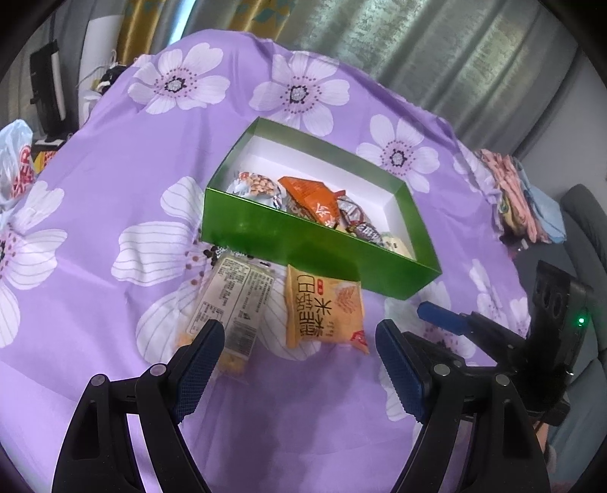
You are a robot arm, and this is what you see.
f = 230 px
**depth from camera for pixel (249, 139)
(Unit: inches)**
12.0in

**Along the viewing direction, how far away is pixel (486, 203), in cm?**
55.9cm

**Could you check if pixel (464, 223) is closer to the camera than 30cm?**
no

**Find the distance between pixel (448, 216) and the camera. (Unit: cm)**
55.2cm

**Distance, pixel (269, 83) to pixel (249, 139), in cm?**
23.8cm

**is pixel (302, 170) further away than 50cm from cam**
no

